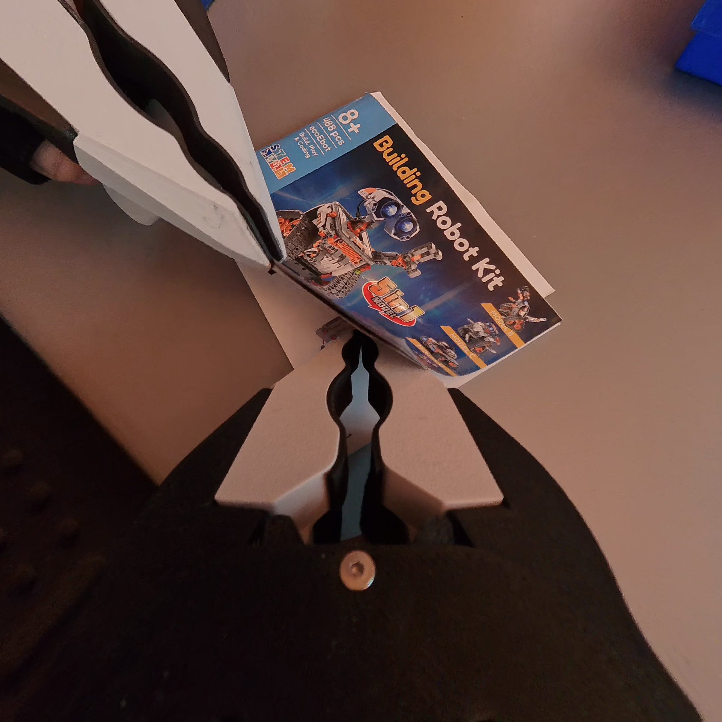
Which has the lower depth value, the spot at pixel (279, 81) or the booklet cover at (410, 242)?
booklet cover at (410, 242)
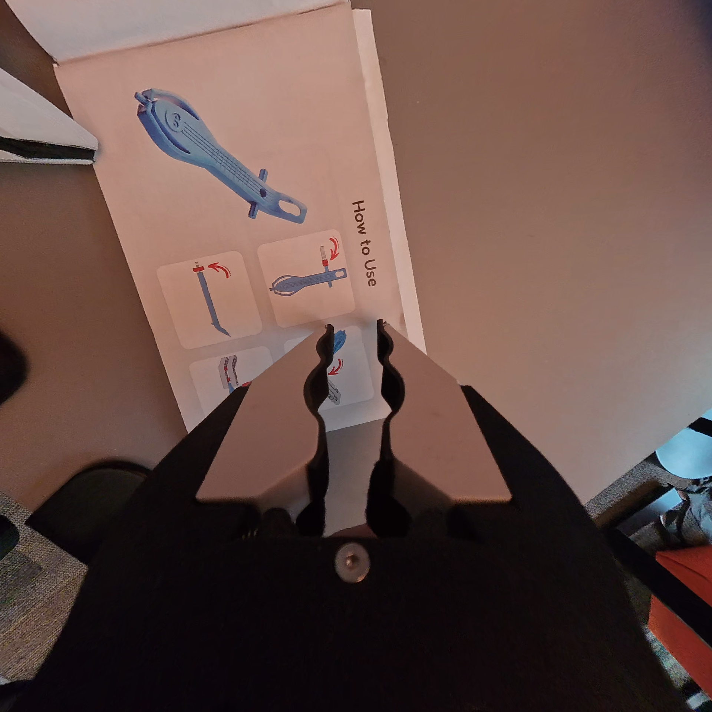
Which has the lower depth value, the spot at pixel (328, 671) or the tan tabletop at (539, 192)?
spot at pixel (328, 671)
